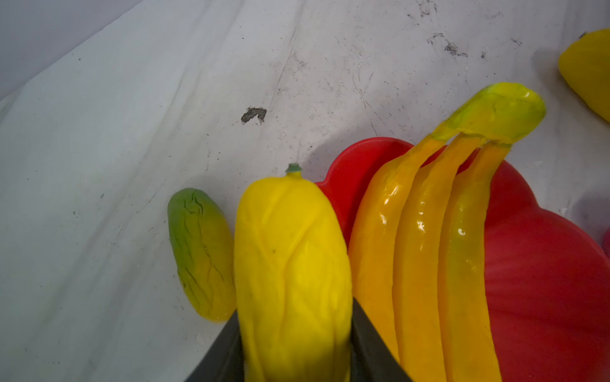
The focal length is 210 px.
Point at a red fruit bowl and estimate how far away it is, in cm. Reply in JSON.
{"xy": [547, 265], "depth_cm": 16.3}
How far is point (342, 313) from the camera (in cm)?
6.9
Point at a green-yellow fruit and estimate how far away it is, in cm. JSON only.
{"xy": [200, 232], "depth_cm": 18.3}
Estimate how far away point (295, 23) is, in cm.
29.1
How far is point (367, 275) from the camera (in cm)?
16.5
